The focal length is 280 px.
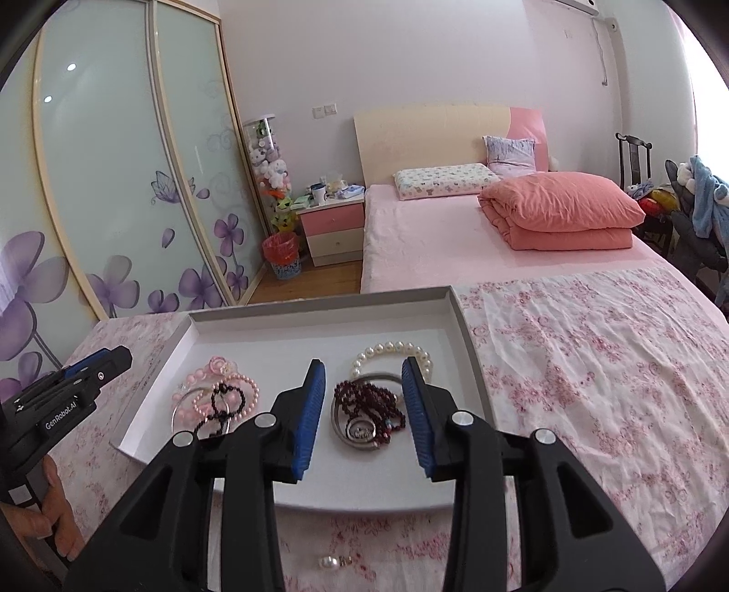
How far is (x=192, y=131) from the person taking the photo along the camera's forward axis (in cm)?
121.3

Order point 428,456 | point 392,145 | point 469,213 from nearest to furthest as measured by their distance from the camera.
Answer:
point 428,456 < point 469,213 < point 392,145

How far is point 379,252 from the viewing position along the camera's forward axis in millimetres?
1095

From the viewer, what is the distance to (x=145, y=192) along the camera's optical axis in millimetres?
946

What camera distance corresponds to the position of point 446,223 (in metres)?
1.231

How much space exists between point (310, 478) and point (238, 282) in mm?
1770

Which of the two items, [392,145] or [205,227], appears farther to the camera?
[392,145]

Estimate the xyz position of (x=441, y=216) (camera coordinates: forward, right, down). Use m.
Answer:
(1.300, 0.378, -0.384)

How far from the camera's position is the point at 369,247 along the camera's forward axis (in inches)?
46.36

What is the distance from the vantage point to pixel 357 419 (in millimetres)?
193

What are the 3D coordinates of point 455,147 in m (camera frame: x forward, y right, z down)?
(1.742, 0.657, -1.065)

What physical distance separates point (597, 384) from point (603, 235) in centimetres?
103.0

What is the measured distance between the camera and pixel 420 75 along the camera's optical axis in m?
1.517

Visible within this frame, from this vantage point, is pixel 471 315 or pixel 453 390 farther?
pixel 471 315

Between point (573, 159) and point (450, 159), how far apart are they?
121.1cm

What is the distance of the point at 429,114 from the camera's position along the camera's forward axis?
5.391 ft

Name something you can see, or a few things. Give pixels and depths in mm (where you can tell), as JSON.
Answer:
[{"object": "black bead string", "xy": [223, 405]}, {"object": "small pearl pendant", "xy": [331, 563]}, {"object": "dark red beads", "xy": [369, 405], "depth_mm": 199}, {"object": "pearl bracelet", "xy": [392, 351]}, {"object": "silver bangle", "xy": [336, 422]}, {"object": "shallow white tray", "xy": [319, 310], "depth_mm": 298}]

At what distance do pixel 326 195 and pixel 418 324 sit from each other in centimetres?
178.7
